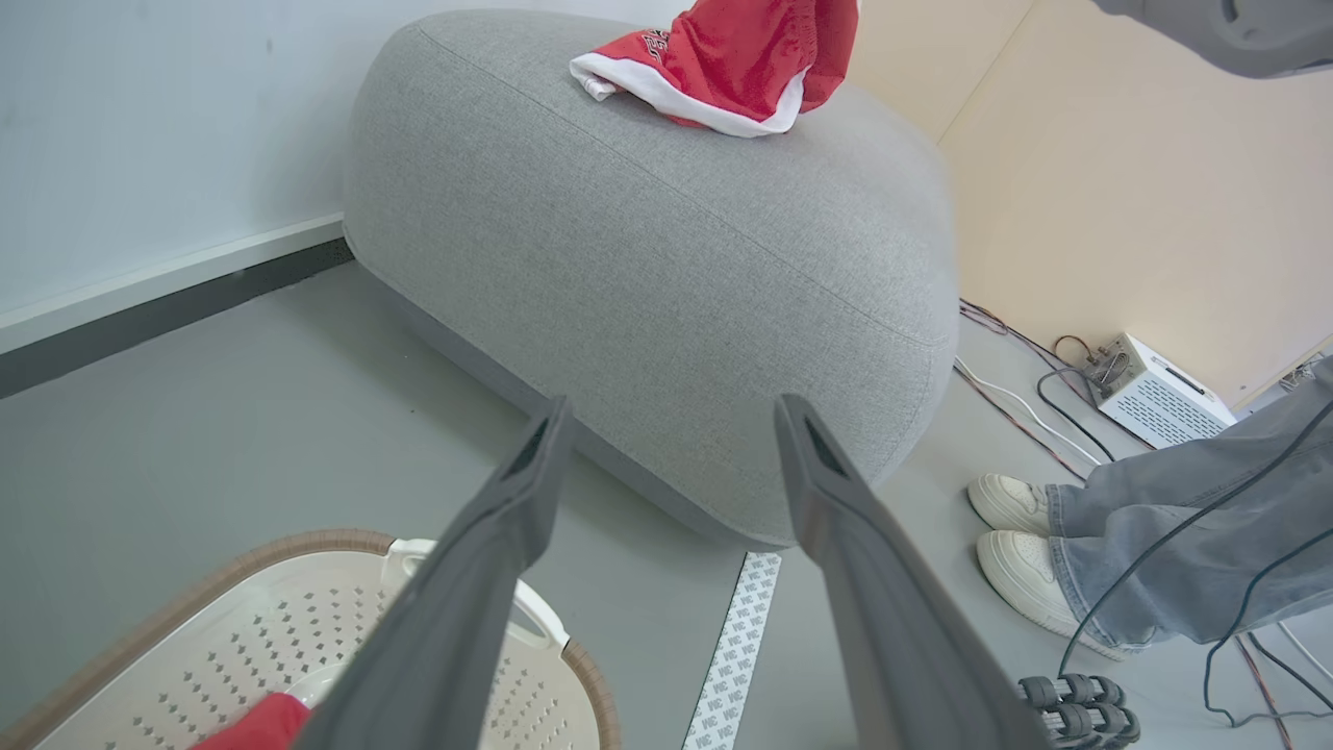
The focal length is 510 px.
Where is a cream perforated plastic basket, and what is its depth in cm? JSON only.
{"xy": [261, 636], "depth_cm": 28.7}
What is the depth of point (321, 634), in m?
0.325
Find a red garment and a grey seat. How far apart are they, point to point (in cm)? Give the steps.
Red garment: pixel (743, 69), depth ≈ 41.8 cm
Grey seat: pixel (650, 267), depth ≈ 38.6 cm
Gap in the image plane ≈ 19.2 cm
Depth gap = 41.8 − 38.6 = 3.2 cm
Total distance = √(gap in the image plane² + depth gap²) = √(19.2² + 3.2²) = 19.5 cm
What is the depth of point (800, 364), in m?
0.378
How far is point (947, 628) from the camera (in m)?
0.066
